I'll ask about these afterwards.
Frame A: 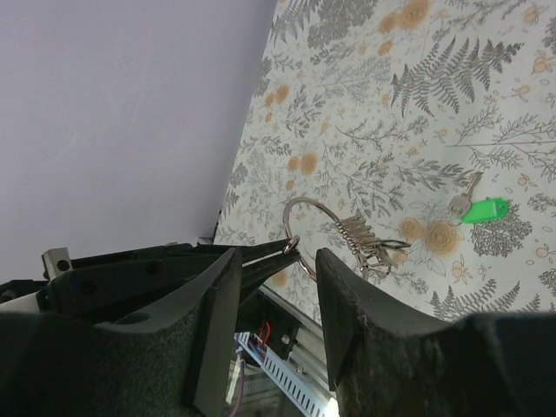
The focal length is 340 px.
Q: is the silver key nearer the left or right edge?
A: right
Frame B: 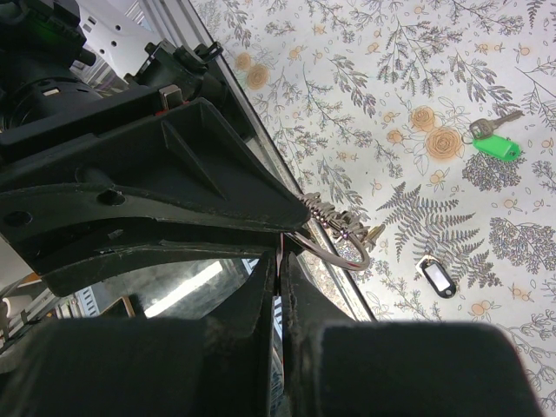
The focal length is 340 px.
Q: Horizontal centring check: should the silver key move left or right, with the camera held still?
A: left
